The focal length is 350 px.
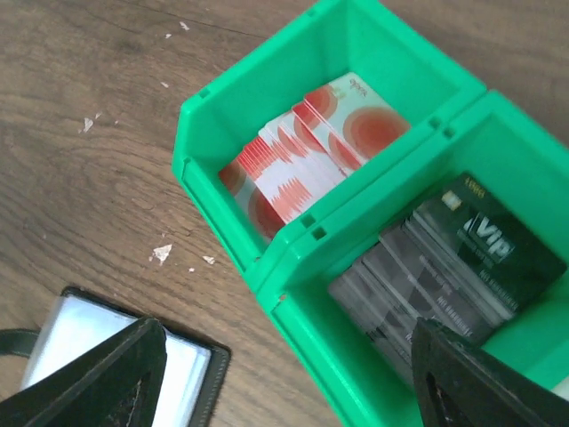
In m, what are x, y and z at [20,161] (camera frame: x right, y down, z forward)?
(-0.264, -0.052, 0.346)

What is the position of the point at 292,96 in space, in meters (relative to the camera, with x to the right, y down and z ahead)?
(0.007, -0.091, 0.270)

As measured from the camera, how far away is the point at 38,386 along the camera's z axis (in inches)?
2.30

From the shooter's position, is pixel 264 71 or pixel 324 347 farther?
pixel 264 71

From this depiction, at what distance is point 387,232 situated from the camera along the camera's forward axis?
0.772 feet

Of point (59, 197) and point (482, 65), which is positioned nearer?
point (482, 65)

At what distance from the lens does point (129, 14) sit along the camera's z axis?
0.375 metres

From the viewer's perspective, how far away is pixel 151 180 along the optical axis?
309 millimetres

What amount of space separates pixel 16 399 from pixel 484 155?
0.236 meters

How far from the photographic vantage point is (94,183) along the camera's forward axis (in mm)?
320

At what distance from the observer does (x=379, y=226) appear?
23.6 centimetres

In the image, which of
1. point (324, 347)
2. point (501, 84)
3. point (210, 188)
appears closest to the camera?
point (324, 347)

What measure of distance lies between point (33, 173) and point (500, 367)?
0.402 metres

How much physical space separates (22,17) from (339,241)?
472 millimetres

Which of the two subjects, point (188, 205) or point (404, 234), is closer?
point (404, 234)

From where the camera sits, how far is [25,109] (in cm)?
36.5

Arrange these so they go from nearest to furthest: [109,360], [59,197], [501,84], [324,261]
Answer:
[109,360], [324,261], [501,84], [59,197]

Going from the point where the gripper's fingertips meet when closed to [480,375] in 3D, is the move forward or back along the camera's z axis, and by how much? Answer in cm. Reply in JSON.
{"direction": "back", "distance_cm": 3.1}

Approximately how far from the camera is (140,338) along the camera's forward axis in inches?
3.25

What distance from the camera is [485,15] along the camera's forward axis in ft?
0.948

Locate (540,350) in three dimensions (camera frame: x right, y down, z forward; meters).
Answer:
(0.119, 0.064, 0.159)

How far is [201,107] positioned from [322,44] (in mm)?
98

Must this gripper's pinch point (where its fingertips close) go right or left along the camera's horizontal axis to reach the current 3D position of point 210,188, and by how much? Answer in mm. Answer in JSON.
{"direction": "left", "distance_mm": 52}

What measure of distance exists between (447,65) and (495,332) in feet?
0.530

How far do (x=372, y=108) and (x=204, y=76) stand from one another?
0.538ft

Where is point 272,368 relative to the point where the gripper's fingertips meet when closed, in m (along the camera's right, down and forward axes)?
(-0.009, 0.075, 0.149)

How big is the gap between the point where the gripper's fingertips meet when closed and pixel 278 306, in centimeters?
12.0
